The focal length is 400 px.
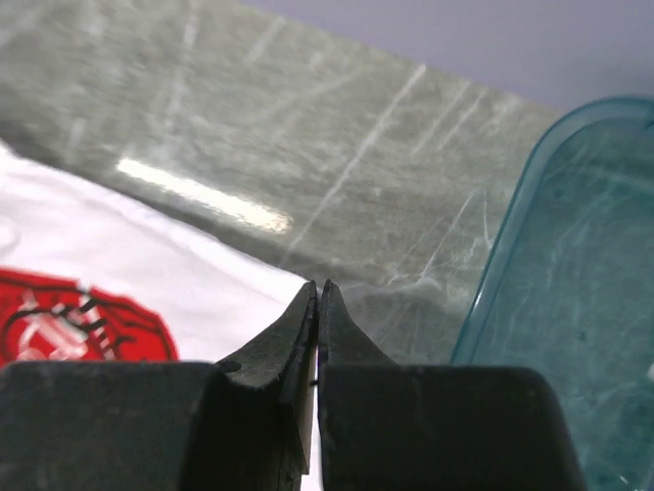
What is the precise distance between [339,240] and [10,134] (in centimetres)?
36.5

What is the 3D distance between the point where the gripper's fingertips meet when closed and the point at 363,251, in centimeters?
24.1

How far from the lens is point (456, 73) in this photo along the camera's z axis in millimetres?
387

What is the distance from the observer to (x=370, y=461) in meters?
0.029

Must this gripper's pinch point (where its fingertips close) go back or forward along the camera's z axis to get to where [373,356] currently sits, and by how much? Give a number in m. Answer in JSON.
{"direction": "back", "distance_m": 0.067}

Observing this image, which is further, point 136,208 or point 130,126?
point 130,126

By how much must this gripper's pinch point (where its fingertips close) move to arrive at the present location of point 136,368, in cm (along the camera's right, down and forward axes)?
(-1.2, -0.8, -11.5)

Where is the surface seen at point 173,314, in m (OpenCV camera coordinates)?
(-0.150, 0.066, 0.371)

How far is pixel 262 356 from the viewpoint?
8.2cm

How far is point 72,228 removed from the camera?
377 mm

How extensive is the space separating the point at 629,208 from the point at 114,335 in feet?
1.629

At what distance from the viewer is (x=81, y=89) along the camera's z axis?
415 millimetres

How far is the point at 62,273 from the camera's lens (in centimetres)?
37.7

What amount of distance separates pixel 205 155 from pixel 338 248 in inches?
6.40

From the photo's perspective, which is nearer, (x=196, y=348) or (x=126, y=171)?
(x=196, y=348)

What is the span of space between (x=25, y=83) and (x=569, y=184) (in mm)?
562

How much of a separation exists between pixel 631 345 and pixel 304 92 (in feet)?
1.286

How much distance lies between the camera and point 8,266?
0.379 metres

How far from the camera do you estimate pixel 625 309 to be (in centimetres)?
37.0

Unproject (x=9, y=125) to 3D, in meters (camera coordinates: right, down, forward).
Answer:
(-0.343, -0.124, 0.419)

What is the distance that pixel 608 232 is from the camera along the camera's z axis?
1.223 feet

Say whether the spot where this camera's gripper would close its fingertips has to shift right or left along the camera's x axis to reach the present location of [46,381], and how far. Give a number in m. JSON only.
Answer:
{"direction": "left", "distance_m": 0.019}

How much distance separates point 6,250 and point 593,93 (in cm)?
55.1

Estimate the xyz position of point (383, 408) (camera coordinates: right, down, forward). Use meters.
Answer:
(0.004, 0.013, 0.031)

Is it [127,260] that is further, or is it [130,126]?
[130,126]
